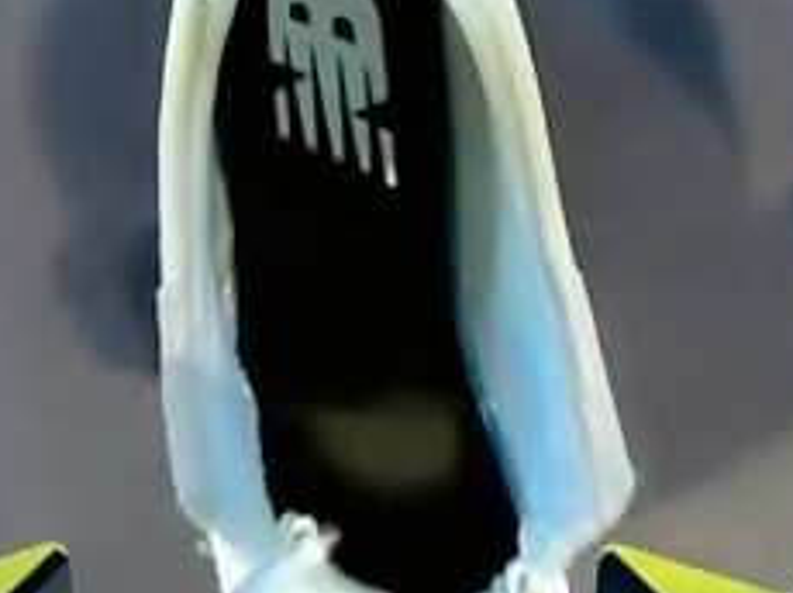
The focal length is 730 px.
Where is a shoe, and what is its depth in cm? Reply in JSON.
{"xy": [394, 194], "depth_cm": 18.2}
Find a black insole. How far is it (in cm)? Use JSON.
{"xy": [332, 108], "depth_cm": 17.8}
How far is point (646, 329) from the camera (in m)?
0.23
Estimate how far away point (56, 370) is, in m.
0.23
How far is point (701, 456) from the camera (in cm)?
23.8
